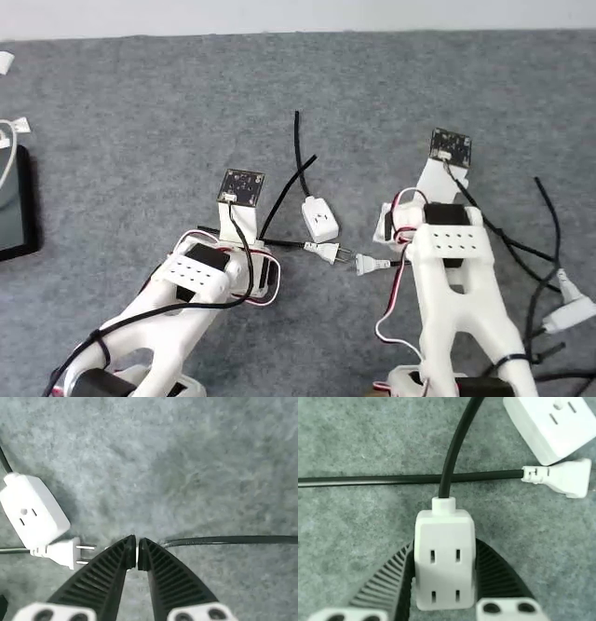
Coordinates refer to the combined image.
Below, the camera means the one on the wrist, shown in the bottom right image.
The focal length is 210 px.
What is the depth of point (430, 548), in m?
0.102
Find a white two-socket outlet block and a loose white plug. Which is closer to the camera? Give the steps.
White two-socket outlet block: at (444, 570), depth ≈ 10.3 cm
Loose white plug: at (560, 479), depth ≈ 12.5 cm
Comparison: 10.3 < 12.5
Closer to the camera: white two-socket outlet block
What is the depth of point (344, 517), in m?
0.124
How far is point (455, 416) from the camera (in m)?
0.126
